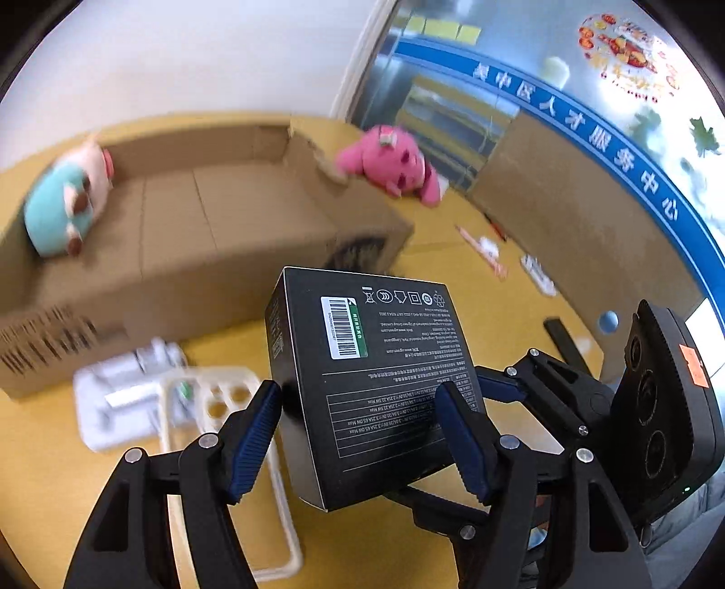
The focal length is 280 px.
How far is the black box seen at (376, 363) away from the table seen at (435, 254)? about 35.7 cm
Estimate depth: the table seen at (435, 254). about 43.5 cm
Work out how far the black box seen at (376, 363) is from the camera's viewpoint. about 11.9 cm
depth of the spot at (383, 294) about 13.6 cm
At what distance from the camera does the carton seen at (204, 218) appear? about 29.8 cm
How far is the spot at (428, 431) from me, looking through this camera? about 11.9 cm
